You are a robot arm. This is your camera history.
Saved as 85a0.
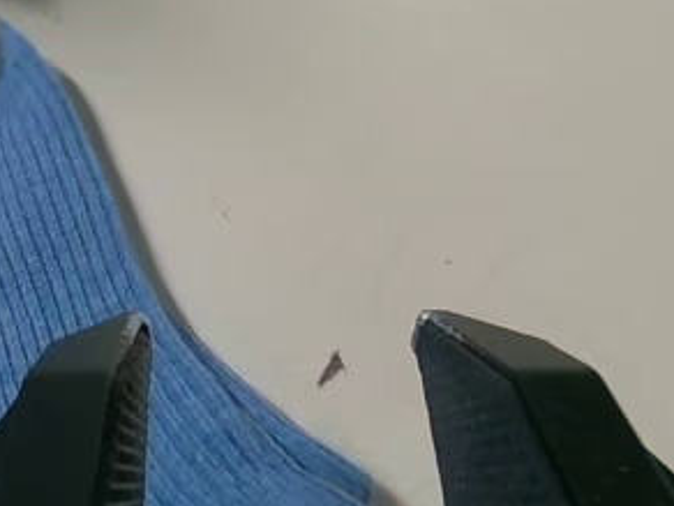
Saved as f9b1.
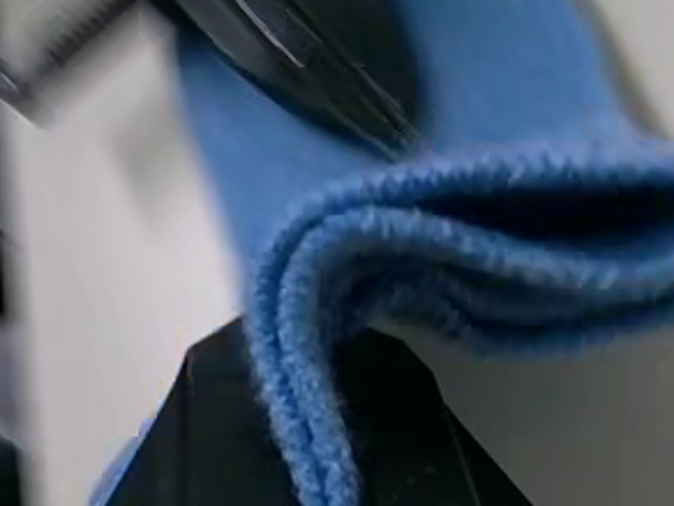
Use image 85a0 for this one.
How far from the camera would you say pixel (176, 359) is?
Approx. 15.7 cm.
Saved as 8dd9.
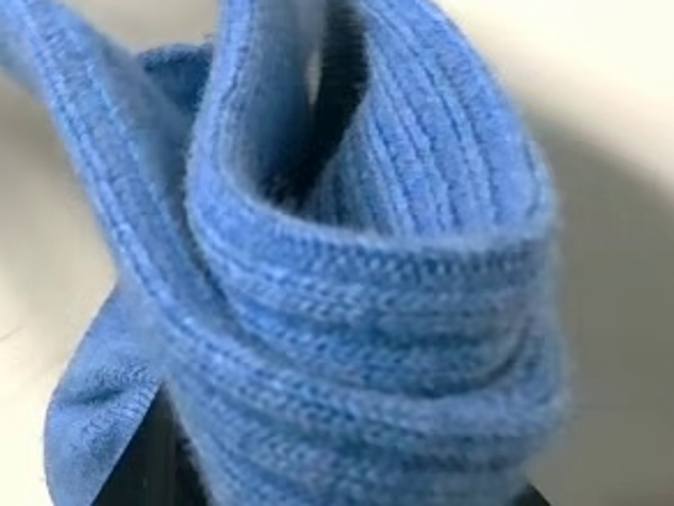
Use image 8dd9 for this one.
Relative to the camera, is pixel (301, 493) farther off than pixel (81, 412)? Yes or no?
No.
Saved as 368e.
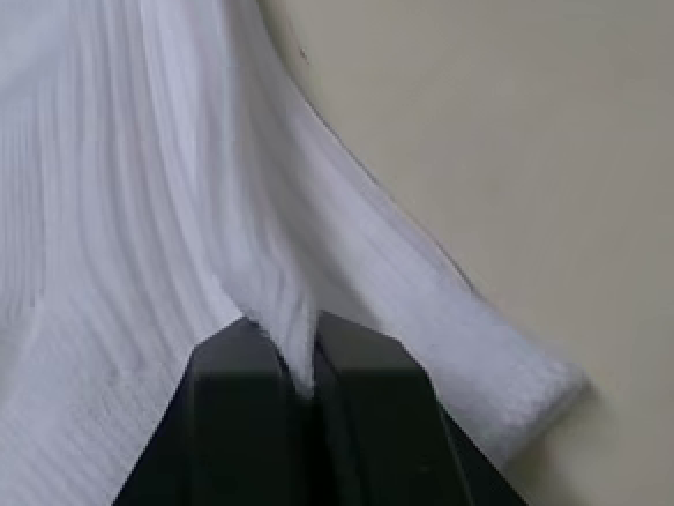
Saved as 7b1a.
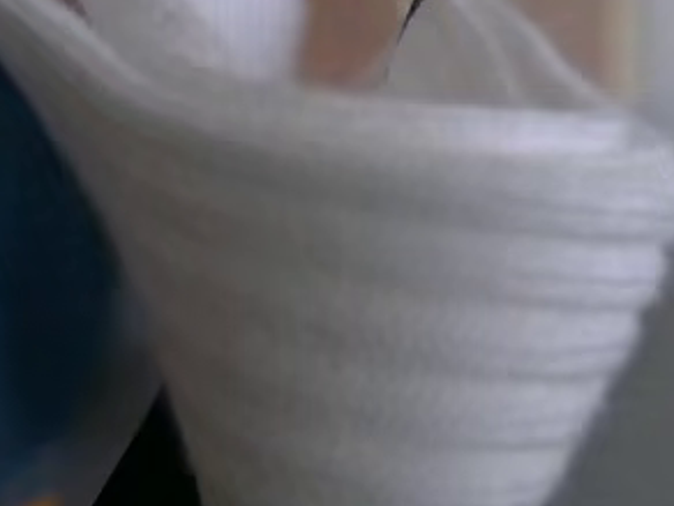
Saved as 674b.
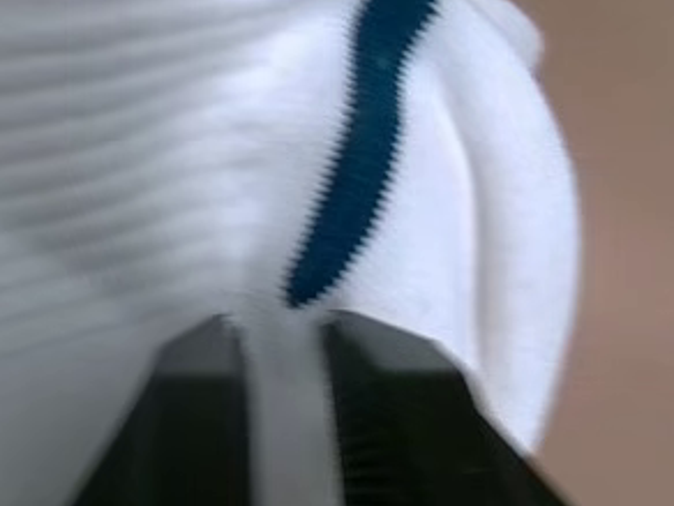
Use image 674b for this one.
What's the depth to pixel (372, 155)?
Approx. 10.7 cm.
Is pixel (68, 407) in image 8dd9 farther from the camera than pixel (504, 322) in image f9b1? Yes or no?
Yes.
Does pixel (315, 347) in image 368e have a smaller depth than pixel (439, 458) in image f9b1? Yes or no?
No.
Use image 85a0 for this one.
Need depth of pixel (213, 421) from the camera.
Approx. 14.8 cm.
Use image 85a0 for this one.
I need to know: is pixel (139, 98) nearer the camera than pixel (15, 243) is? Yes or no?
No.
